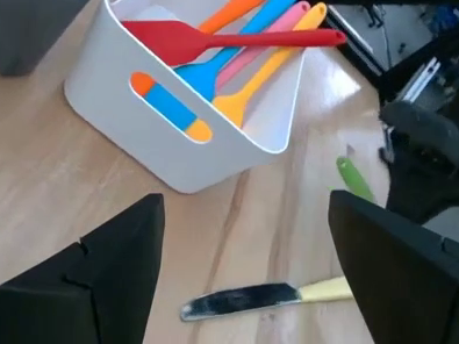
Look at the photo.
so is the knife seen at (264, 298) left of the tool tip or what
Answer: No
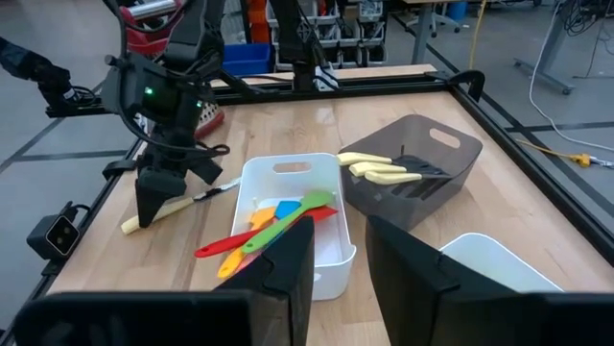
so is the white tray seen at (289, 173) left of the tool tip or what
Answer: Yes
